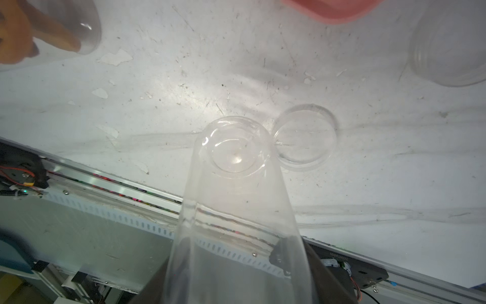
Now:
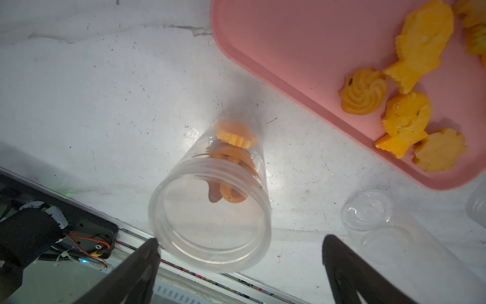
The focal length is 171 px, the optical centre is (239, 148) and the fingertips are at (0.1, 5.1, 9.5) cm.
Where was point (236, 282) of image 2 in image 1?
[172, 203]
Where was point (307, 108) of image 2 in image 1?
out of view
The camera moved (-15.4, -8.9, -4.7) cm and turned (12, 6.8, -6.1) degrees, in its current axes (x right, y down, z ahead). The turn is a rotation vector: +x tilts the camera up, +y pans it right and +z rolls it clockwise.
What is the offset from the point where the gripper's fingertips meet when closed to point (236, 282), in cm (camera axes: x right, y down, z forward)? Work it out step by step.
In image 1: (172, 203)
Lens distortion: small
Corrected for the turn = (172, 203) rotated by (-12, -6.8, 6.1) degrees = (131, 241)
Disparity in x = 131 - 236 = -105 px
Pixels from centre = 131 - 239 = -108 px
Depth = (focal length * move right - pixels from centre * move ahead) / disparity = (171 * (-15.4) - (-108) * (-4.7)) / (-105) = (-2633.4 - 507.6) / (-105) = -3141 / (-105) = 29.9 cm
Right of the camera: about -0.6 cm
Down from the camera: about 22.0 cm
Offset = (right, down, depth) - fingertips = (-0.6, 22.0, 29.9) - (0.1, 5.1, 9.5) = (-0.7, 16.9, 20.4) cm
If I closed now, would that point be between the fingertips? no
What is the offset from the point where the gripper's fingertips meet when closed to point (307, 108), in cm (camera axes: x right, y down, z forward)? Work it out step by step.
In image 1: out of view, so can't triangulate
Depth: about 16.6 cm
Right of the camera: about 6.6 cm
Down from the camera: about -3.6 cm
Offset = (right, down, depth) - fingertips = (6.6, -3.6, 16.6) - (0.1, 5.1, 9.5) = (6.5, -8.7, 7.1) cm
If I closed now, would that point be between the fingertips? no
